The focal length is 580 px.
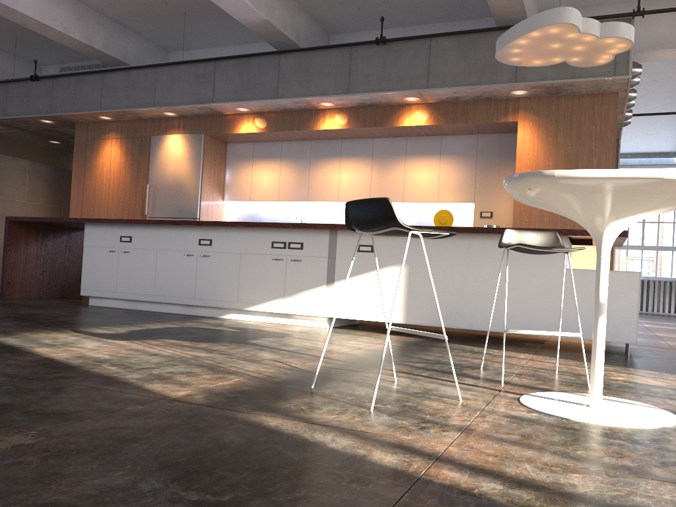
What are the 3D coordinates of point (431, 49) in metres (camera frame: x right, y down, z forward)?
(0.80, -2.53, 6.81)

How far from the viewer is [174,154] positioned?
8661mm

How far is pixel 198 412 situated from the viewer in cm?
203

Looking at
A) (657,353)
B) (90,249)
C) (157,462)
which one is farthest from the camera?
(90,249)

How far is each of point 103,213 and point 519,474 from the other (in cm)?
897

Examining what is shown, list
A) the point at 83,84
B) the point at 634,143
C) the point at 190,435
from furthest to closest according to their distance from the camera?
the point at 634,143, the point at 83,84, the point at 190,435

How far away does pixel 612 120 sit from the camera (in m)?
6.51

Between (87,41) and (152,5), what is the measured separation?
1055 millimetres

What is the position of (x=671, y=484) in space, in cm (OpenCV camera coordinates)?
(82, 58, 156)

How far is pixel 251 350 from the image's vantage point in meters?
3.67

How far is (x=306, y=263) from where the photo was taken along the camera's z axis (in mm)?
5498

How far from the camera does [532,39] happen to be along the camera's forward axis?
512 cm

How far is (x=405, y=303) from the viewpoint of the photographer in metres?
5.13

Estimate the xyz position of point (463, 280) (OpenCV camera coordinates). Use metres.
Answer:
(0.85, 0.12, 4.95)

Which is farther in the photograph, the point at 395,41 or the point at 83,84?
the point at 83,84

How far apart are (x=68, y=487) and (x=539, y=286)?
13.2 feet

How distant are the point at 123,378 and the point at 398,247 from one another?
303 centimetres

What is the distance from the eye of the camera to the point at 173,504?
1237 mm

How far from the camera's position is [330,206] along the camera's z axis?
8.63 meters

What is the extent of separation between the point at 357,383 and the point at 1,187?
30.1 feet

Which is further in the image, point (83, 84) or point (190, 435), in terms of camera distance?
point (83, 84)

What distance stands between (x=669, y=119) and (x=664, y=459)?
1169 cm

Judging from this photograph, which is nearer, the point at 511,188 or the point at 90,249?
the point at 511,188
